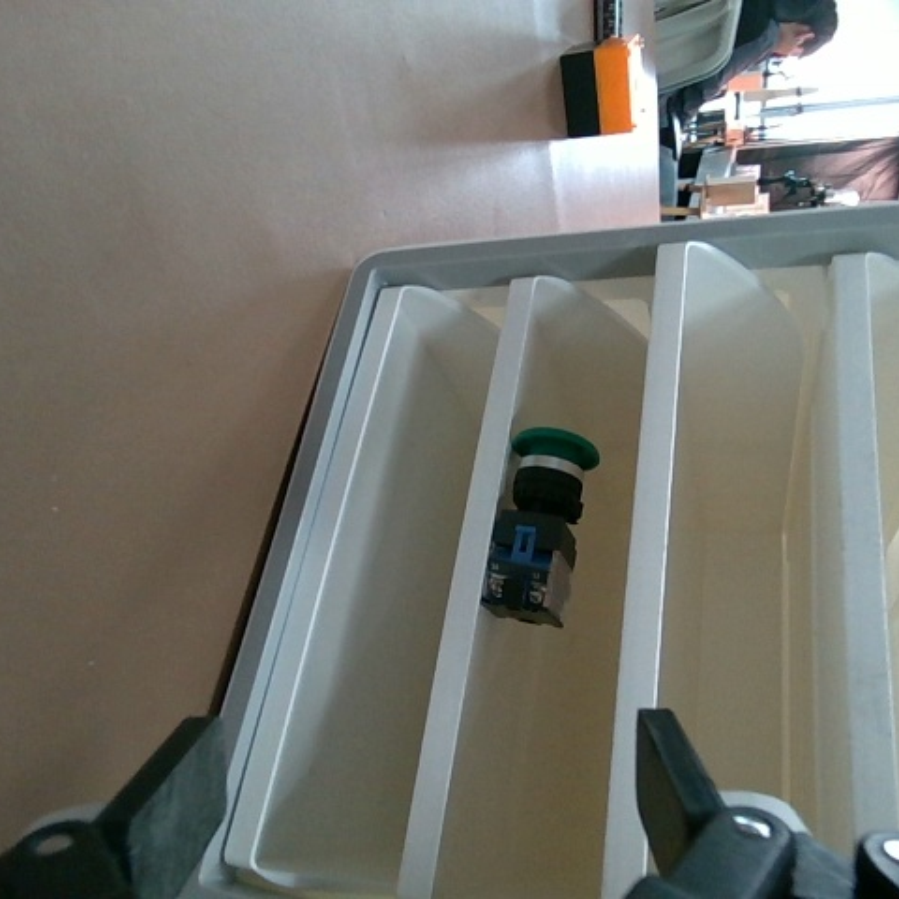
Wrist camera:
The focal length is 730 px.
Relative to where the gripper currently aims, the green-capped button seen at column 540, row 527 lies 3 cm to the right and 2 cm up.
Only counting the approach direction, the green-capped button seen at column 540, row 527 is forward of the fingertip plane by 12 cm.
